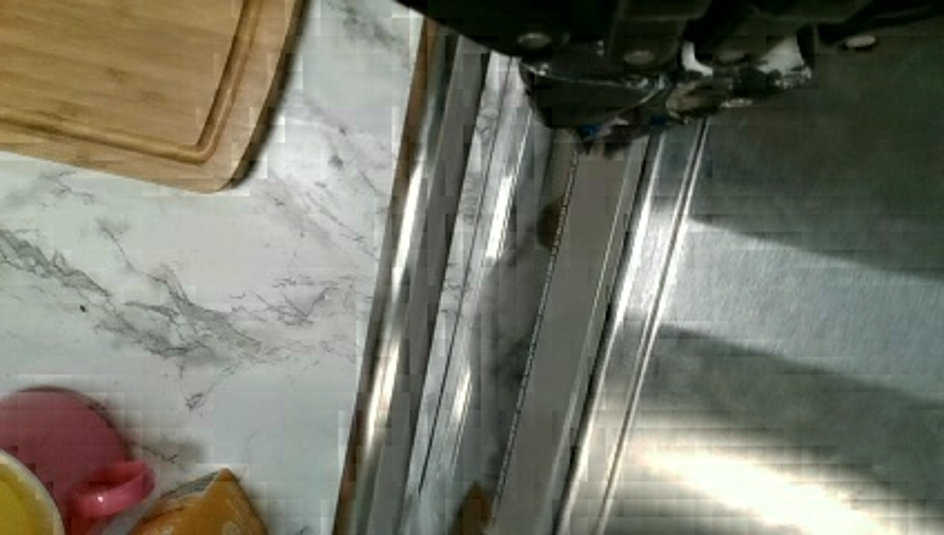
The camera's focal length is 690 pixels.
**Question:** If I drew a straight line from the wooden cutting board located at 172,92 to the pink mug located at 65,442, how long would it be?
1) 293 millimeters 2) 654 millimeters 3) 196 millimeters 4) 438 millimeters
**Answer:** 3)

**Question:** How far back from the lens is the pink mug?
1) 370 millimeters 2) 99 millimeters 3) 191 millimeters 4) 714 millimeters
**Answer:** 1)

